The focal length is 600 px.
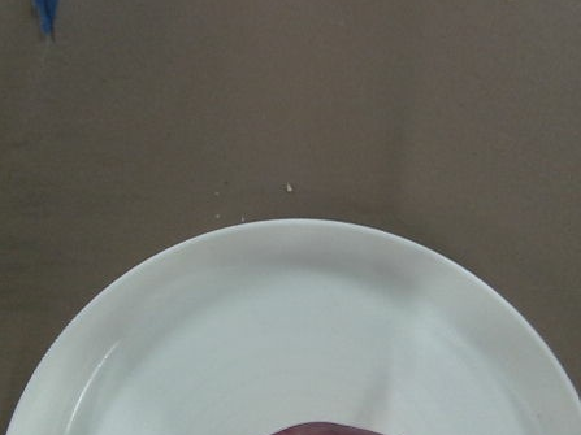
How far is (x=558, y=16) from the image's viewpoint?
0.694 ft

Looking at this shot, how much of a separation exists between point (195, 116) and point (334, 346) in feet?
0.302

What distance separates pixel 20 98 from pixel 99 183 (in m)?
0.043

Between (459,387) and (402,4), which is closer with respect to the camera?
(459,387)

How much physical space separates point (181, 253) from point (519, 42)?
0.137m

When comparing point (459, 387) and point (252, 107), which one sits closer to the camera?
point (459, 387)

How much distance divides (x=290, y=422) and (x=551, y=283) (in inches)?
3.84

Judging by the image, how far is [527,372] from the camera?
184 millimetres

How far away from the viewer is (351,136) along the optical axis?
20.8cm

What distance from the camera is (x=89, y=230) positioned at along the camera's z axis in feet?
0.683

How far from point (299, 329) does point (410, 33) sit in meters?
0.110

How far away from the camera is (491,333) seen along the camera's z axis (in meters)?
0.186

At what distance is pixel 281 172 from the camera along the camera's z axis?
20.8 centimetres

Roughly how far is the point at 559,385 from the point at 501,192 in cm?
6.4

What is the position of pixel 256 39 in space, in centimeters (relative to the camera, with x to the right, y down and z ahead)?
(-1.2, -6.3, 21.4)

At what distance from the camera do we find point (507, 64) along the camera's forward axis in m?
0.210

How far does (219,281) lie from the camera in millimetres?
195

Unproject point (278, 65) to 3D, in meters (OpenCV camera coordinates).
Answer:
(-0.004, -0.053, 0.212)

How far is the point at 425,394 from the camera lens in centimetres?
19.2

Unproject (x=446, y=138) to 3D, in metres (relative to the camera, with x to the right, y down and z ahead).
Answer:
(0.053, -0.027, 0.207)
